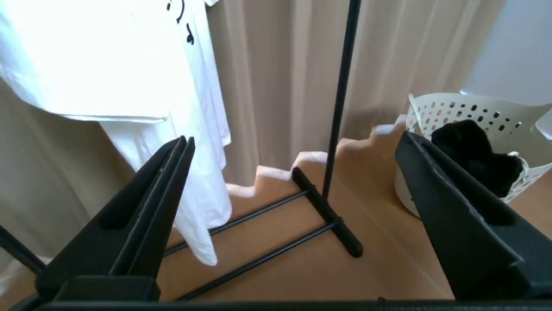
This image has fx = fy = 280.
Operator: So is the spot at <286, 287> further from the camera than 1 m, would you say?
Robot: no
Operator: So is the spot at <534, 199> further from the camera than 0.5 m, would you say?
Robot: yes
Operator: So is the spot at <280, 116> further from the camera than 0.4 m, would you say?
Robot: yes
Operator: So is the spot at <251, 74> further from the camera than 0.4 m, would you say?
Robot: yes
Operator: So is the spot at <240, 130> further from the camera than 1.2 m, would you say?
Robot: no
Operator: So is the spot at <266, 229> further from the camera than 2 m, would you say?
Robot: no
